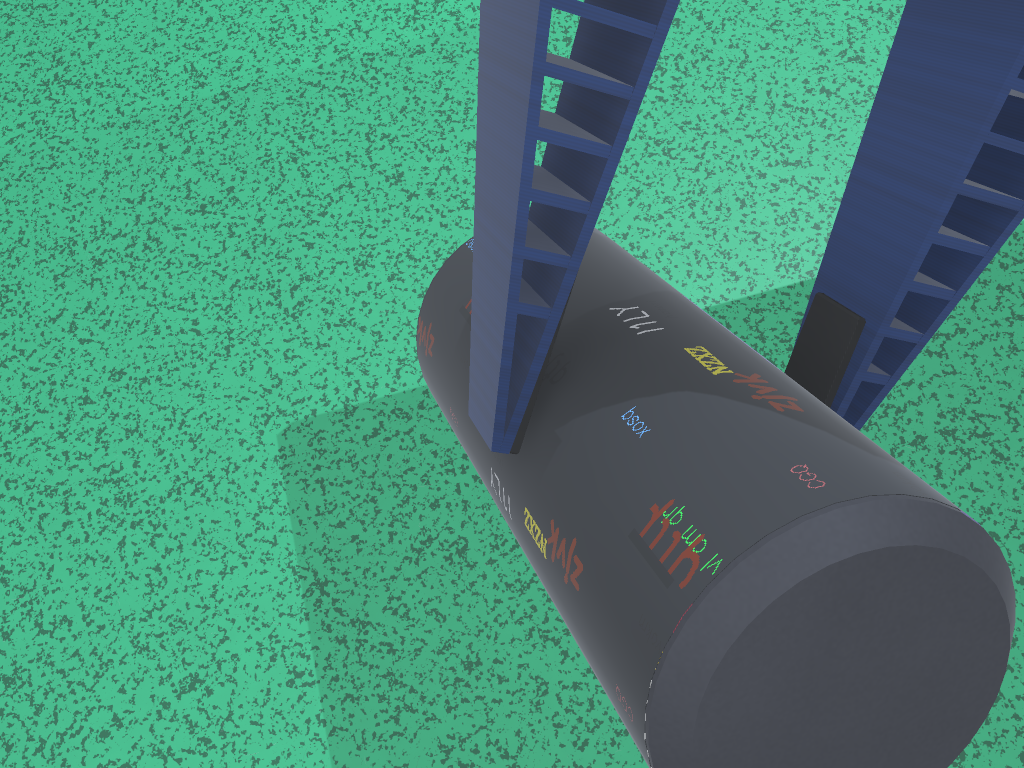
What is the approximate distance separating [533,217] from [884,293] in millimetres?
61

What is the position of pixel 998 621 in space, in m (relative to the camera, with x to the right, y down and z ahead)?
(0.062, 0.030, 0.144)

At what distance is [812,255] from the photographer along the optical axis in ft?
4.617

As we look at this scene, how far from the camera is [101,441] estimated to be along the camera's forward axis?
1.404 m

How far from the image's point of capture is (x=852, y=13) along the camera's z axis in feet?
5.154

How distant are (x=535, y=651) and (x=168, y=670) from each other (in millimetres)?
410

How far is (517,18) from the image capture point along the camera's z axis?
0.158 m

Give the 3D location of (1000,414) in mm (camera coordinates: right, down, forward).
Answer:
(553, 35, 1287)

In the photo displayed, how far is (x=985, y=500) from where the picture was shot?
4.086 feet

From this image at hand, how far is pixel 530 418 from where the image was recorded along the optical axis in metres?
0.184

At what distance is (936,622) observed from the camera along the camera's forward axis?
0.141 meters

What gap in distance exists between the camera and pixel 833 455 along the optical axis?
0.145 metres

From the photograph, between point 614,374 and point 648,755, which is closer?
point 648,755

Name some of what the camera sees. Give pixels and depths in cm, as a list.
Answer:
- can (731,539): 13.6 cm

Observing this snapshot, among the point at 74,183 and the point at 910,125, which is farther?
the point at 74,183

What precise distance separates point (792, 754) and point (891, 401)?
1.234 m

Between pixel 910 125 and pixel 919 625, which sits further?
pixel 910 125

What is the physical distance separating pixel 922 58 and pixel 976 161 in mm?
21
